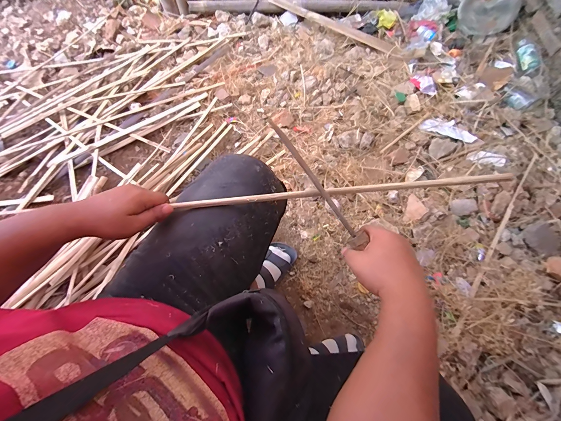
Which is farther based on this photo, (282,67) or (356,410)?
(282,67)

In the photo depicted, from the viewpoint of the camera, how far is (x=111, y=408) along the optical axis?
20.4cm

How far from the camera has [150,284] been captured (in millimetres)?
397

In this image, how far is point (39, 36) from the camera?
111.4 centimetres

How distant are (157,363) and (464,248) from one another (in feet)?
2.732

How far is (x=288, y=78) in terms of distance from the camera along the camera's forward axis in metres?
1.064

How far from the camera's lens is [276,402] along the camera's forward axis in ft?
0.946

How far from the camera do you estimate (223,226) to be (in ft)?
1.369

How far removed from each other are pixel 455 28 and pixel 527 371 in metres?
1.327

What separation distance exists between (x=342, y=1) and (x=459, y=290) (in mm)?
1279

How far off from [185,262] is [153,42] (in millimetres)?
1132

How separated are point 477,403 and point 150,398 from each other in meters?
0.757

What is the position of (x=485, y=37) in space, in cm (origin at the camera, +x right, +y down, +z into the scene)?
(87.1, -73.7, 109.4)

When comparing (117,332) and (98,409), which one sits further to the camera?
(117,332)

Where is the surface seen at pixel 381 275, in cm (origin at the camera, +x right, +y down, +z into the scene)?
(13.0, 8.5, 33.2)

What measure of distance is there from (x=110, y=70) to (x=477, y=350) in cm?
158.2

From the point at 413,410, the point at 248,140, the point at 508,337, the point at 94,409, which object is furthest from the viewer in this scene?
the point at 248,140

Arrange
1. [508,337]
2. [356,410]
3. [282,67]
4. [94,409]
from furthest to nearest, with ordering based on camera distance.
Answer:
[282,67], [508,337], [356,410], [94,409]

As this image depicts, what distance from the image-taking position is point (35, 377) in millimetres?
190

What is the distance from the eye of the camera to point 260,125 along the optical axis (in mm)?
995

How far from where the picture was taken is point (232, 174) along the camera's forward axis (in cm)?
44.3

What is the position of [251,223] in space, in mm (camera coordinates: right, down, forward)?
(-49, 22, 439)

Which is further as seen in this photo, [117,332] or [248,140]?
[248,140]
